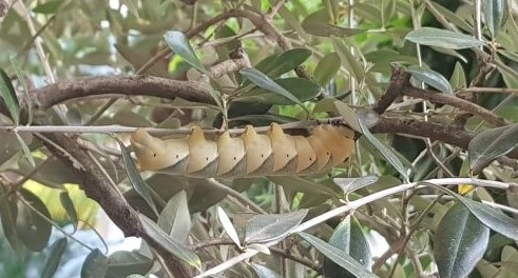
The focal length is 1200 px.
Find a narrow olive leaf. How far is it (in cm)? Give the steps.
Position in the image: (442, 38)
Opposite edges: (406, 35), (483, 43)
Span in the image = sqrt((483 - 406)**2 + (43 - 35)**2) = 77 px
True span ~ 4.1 cm
Depth = focal length * true span / span in the image = 1200 * 4.1 / 77 = 63.9 cm
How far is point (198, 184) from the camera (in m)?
0.775
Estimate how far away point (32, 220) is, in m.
0.852
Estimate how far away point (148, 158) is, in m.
0.657
